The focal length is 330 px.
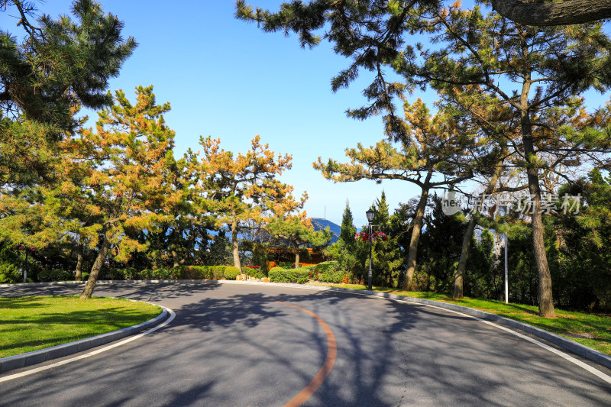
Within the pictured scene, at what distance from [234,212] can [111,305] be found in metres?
14.0

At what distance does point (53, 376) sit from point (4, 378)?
0.54m

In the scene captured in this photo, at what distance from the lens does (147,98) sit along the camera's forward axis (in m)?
16.7

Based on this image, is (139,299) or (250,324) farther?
(139,299)

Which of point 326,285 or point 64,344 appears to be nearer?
point 64,344

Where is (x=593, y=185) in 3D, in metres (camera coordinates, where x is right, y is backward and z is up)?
(9.28, -10.55, 0.59)

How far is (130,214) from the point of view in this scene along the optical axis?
606 inches

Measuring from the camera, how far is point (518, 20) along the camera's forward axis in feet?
14.4

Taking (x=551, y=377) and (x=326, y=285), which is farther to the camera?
(x=326, y=285)

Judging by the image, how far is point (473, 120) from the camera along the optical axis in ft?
38.7

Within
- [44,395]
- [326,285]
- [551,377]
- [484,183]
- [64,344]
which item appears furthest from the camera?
[326,285]

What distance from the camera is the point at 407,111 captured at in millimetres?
16188

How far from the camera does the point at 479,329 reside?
25.4 feet

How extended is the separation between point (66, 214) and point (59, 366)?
14.4 meters

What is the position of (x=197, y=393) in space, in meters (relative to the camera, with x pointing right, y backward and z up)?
(-1.25, -3.78, -2.20)

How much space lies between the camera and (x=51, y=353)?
16.8 feet

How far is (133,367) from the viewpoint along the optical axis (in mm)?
4711

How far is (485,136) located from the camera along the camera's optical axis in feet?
45.9

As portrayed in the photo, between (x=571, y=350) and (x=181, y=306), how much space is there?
10.9 m

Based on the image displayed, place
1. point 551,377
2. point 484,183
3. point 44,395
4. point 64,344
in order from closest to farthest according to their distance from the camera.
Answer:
point 44,395, point 551,377, point 64,344, point 484,183

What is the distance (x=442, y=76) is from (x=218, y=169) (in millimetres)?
18209

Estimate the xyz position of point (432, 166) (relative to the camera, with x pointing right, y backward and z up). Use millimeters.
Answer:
(6025, -15492, 1773)

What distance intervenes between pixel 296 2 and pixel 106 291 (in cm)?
1703
